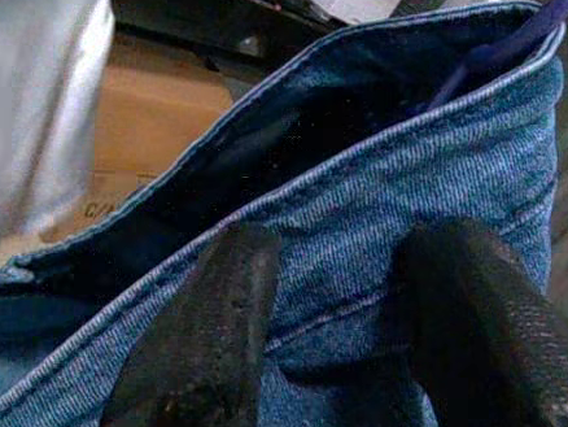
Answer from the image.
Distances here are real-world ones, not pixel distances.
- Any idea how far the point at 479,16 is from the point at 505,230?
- 0.048 meters
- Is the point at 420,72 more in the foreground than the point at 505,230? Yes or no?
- no
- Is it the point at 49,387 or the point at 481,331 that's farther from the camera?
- the point at 49,387
